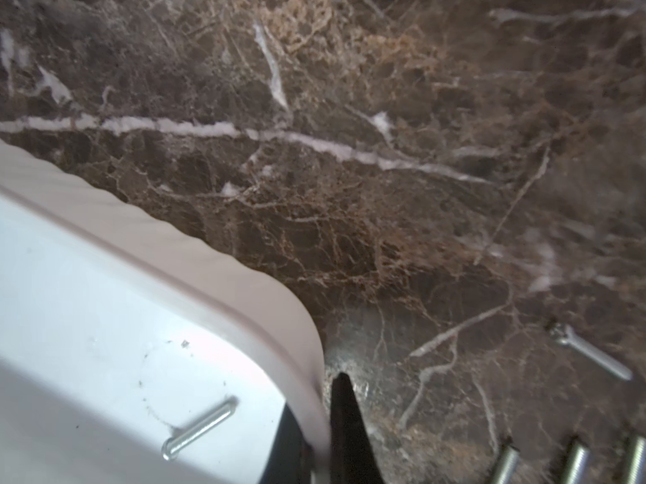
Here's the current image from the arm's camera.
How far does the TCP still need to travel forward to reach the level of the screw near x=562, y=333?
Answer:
Close to 2.3 cm.
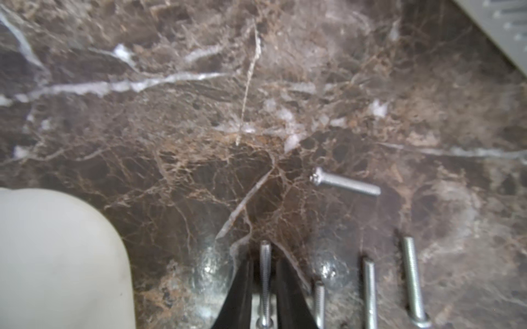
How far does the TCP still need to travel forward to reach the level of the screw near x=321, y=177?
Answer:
Close to 1.4 cm.
